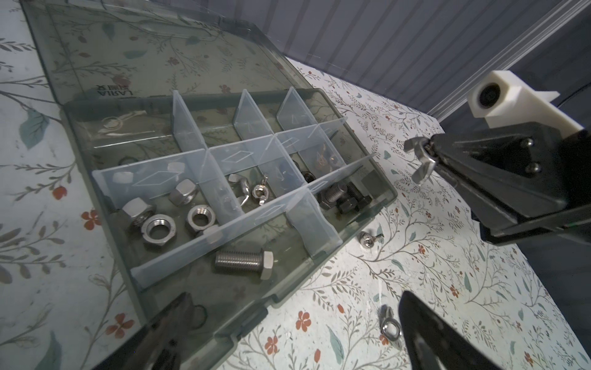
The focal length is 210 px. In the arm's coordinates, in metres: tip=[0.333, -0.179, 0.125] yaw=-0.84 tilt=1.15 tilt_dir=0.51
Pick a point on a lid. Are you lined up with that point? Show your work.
Lid: at (144, 54)
Spot straight below the gripper: (252, 316)
Error right in the image ≈ -0.164 m
Error up in the image ≈ 0.261 m
Image right, in the arm's axes = (cos(yaw), sin(yaw)) = (cos(-0.84), sin(-0.84)) = (0.667, -0.745)
Image up, in the arm's axes = (-sin(yaw), cos(yaw)) = (0.745, 0.667)
Move = error right × image right + error up × image up = -0.164 × (0.667, -0.745) + 0.261 × (0.745, 0.667) = (0.085, 0.296) m
Target = tip + move = (0.333, -0.179) + (0.085, 0.296) = (0.418, 0.117) m
Distance to move = √(0.085² + 0.296²) = 0.308 m
Lined up (within 0.02 m)? 0.308 ≥ 0.02, so no
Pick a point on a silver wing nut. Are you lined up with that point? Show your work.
Silver wing nut: at (425, 162)
Spot straight below the gripper: (252, 316)
Error right in the image ≈ 0.090 m
Error up in the image ≈ 0.087 m
Image right, in the arm's axes = (cos(yaw), sin(yaw)) = (cos(-0.84), sin(-0.84)) = (0.667, -0.745)
Image up, in the arm's axes = (-sin(yaw), cos(yaw)) = (0.745, 0.667)
Move = error right × image right + error up × image up = 0.090 × (0.667, -0.745) + 0.087 × (0.745, 0.667) = (0.125, -0.009) m
Target = tip + move = (0.333, -0.179) + (0.125, -0.009) = (0.458, -0.188) m
Distance to move = √(0.125² + (-0.009)²) = 0.125 m
Lined up (within 0.02 m)? 0.125 ≥ 0.02, so no
